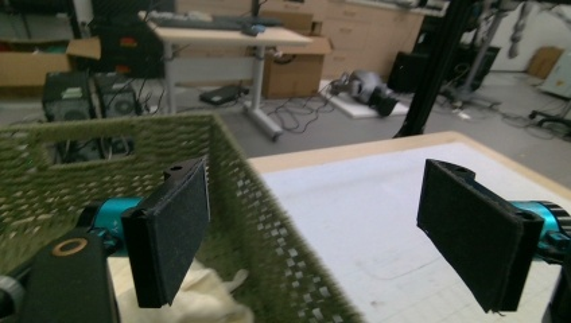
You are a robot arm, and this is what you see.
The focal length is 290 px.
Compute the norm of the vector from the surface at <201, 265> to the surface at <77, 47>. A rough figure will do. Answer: 2.4 m
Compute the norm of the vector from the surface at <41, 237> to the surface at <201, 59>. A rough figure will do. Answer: 1.6 m
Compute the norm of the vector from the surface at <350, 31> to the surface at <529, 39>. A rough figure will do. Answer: 3.5 m
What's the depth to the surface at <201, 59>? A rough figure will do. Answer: 1.8 m
